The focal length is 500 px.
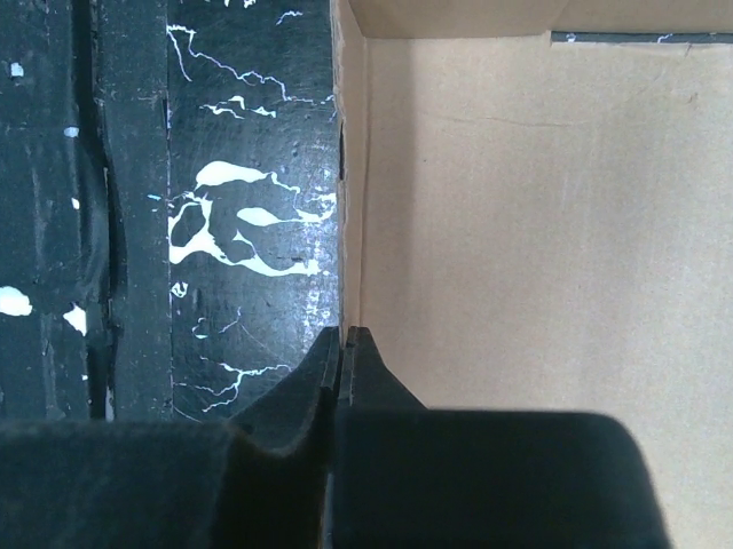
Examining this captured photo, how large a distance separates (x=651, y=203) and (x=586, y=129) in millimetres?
32

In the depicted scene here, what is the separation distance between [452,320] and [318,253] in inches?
2.12

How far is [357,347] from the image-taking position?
12.0 cm

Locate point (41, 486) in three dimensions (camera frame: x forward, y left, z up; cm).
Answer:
(3.1, 2.0, -1.3)

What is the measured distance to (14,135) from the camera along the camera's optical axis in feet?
0.628

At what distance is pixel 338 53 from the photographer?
159 millimetres

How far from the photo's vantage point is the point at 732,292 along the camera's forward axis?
16.1 cm

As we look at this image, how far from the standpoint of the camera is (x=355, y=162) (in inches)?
6.57

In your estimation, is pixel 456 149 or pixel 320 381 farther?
pixel 456 149

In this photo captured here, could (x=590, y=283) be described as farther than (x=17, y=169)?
No

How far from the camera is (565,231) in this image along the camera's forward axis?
0.166m

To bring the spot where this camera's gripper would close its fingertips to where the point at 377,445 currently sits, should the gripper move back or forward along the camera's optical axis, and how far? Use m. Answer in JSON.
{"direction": "back", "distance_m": 0.117}

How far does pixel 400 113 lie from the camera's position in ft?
0.547

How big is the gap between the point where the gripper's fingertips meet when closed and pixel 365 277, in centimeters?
3.4

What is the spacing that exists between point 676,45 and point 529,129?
0.163 ft

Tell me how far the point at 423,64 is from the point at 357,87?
0.074 feet

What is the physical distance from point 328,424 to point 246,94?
134mm

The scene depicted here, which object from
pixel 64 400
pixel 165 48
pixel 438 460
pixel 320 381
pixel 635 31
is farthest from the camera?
pixel 64 400

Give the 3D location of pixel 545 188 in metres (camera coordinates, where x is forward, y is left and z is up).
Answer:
(0.164, -0.060, 0.029)

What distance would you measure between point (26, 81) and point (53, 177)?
0.119 feet

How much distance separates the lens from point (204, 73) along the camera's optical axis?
0.176 metres

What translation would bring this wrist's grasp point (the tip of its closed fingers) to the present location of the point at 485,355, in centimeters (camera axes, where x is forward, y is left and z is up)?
(2.7, -4.9, -1.0)

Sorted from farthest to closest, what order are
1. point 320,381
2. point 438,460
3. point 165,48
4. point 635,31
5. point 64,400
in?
point 64,400
point 165,48
point 635,31
point 320,381
point 438,460

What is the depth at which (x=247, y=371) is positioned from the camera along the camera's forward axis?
19.3 centimetres

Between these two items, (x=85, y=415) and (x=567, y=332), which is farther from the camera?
(x=85, y=415)

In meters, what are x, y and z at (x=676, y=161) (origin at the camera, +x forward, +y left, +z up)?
(0.158, -0.100, 0.036)

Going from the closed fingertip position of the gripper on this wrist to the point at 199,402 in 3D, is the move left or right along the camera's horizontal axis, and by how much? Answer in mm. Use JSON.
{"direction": "left", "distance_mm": 60}
